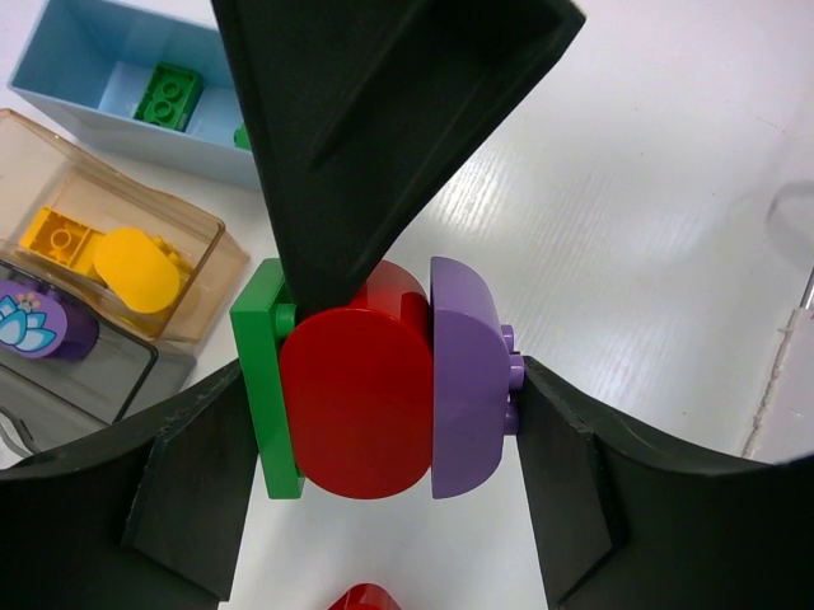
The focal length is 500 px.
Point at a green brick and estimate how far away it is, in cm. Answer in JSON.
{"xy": [261, 314], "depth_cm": 11.6}
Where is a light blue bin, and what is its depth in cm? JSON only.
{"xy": [89, 60], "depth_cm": 34.3}
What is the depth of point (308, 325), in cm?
11.6
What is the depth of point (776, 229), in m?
0.359
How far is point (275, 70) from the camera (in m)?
0.090
